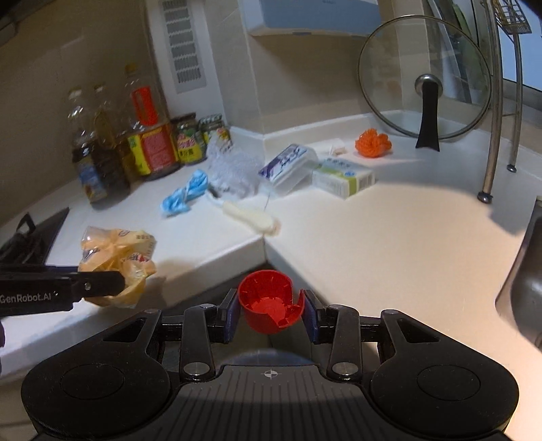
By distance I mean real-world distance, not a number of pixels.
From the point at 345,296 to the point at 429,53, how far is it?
69.3 centimetres

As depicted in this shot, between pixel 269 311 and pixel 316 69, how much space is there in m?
0.513

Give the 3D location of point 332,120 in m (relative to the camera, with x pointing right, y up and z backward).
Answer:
(0.143, 0.257, -0.523)

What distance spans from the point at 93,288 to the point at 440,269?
0.982ft

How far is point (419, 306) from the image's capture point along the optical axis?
0.185m

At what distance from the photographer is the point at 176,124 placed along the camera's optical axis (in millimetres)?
532

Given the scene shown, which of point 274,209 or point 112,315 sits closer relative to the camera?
point 112,315

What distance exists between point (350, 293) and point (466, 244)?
16.2 centimetres

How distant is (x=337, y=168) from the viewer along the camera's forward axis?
1.221 ft

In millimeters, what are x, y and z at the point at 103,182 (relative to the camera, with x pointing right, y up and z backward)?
(-353, 111, -451)

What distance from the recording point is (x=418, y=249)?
240 millimetres

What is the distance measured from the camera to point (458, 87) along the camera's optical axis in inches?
17.73

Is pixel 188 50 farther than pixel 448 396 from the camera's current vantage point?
Yes

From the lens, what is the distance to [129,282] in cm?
18.3

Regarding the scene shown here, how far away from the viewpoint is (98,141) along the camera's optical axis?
0.423 meters

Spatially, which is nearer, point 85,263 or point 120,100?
point 85,263

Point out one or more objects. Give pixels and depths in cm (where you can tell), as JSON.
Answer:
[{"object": "pot lid", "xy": [425, 92], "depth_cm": 39.8}, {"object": "rack legs", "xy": [493, 136]}, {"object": "countertop", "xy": [390, 237], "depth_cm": 26.3}]

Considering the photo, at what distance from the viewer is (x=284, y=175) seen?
361mm
